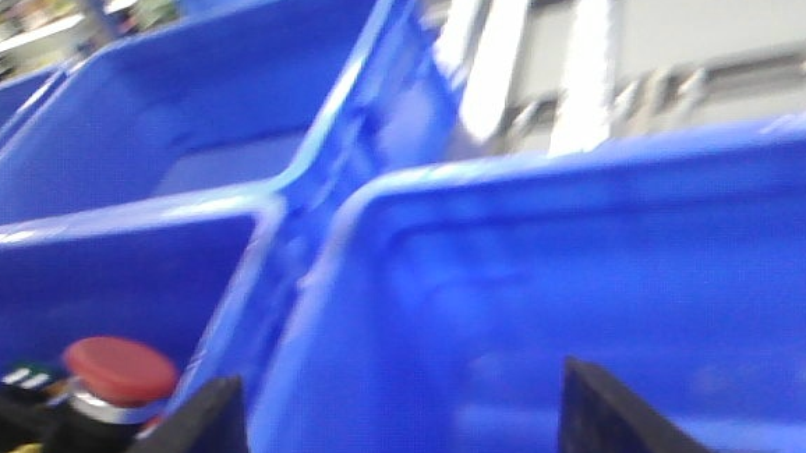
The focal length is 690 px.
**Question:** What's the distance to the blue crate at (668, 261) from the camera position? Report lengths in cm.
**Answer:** 35.4 cm, roughly.

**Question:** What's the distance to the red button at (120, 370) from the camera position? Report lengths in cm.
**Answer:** 23.1 cm, roughly.

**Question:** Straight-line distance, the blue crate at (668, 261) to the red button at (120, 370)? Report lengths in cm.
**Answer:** 26.5 cm

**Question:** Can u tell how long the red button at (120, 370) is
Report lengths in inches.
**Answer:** around 1.5 in

